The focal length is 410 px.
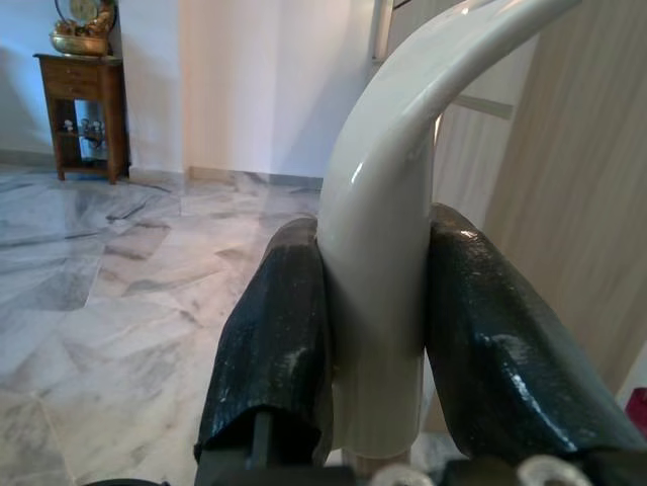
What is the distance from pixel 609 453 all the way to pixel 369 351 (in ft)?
0.13

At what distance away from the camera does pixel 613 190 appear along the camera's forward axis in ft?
2.66

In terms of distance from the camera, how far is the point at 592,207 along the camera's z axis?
821 millimetres

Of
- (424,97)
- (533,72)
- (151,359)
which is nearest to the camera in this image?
(424,97)

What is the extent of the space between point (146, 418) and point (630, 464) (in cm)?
114.4

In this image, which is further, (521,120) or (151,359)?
(151,359)

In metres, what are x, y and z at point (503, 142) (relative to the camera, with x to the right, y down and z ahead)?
(0.363, -0.192, 0.828)

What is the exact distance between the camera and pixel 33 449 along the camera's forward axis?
35.89 inches

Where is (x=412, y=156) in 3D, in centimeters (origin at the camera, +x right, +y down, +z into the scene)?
(1.4, -1.3, 6.5)

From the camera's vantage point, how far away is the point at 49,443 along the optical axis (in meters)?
0.93

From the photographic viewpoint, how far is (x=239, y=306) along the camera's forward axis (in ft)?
0.22

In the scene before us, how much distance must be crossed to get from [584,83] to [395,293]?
88.2 centimetres

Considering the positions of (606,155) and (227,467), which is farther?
(606,155)

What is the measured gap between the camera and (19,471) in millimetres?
864

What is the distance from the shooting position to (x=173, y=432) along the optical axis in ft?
3.25

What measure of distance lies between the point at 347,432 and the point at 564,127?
2.828 ft

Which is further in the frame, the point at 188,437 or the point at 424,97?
the point at 188,437

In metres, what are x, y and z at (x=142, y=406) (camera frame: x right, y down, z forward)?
(-0.469, 0.435, 1.052)

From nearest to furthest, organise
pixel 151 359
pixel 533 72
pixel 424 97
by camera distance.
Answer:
pixel 424 97 → pixel 533 72 → pixel 151 359

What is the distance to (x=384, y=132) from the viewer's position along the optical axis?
0.06 meters

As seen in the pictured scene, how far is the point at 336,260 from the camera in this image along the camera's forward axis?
7.1cm

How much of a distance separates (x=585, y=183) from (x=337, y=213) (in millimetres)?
904

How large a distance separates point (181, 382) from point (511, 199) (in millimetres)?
966
